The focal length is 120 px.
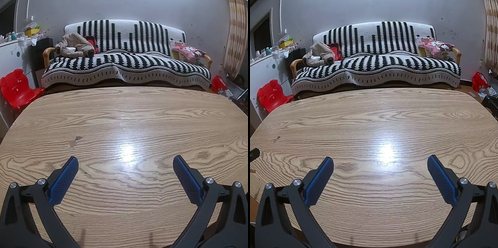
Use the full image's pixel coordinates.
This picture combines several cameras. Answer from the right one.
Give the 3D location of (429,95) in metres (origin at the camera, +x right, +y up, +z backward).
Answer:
(0.231, 0.124, -0.445)

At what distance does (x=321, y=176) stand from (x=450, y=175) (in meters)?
0.106

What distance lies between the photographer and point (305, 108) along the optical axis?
461mm

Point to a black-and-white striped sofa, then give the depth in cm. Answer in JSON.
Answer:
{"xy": [377, 65], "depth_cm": 84.5}

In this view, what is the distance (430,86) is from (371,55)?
0.749 m

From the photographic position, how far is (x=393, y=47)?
113.2 centimetres

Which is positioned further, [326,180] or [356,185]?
[356,185]

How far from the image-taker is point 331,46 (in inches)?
43.34

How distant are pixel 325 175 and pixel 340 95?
46.1 cm

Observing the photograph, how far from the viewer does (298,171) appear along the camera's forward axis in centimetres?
23.0

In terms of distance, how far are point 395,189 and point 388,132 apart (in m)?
0.152

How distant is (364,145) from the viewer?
0.282 meters

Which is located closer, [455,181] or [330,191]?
[455,181]

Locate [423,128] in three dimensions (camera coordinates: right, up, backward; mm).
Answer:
(137, -11, -304)

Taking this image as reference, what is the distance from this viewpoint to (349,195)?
7.48 inches

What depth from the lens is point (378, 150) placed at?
0.874 feet

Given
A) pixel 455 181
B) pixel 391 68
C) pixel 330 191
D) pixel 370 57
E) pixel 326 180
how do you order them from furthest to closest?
pixel 370 57, pixel 391 68, pixel 330 191, pixel 326 180, pixel 455 181

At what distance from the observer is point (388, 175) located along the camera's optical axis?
21.7cm
